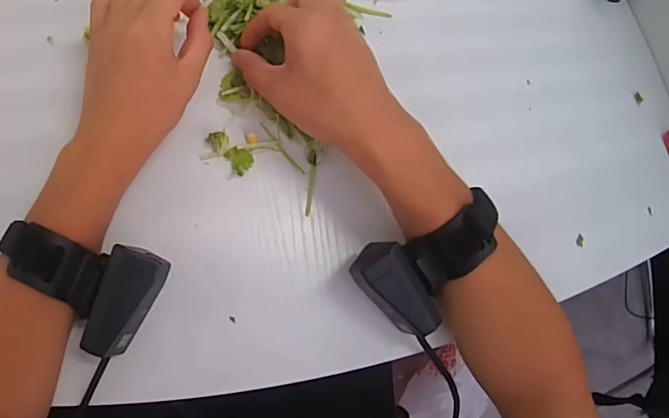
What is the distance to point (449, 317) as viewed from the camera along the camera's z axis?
343 millimetres

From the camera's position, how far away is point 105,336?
26.5 cm

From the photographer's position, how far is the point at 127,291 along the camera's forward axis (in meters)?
0.268

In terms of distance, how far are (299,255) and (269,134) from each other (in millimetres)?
89

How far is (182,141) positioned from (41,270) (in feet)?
0.451

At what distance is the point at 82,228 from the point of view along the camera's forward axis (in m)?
0.264

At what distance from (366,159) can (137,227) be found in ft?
0.514

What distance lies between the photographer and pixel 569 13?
0.471 m

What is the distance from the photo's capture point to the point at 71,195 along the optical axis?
26.2 centimetres

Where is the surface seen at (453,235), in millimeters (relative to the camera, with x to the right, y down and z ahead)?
(76, 19, 308)

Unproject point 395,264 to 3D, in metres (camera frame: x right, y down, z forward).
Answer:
(0.039, 0.035, 0.315)

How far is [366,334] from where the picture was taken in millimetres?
342

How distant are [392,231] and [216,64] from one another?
7.06 inches

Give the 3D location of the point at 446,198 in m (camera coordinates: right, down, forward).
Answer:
(0.071, -0.004, 0.306)

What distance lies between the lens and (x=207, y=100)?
13.67 inches

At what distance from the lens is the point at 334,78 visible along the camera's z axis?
11.75 inches

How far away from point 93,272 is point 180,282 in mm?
64
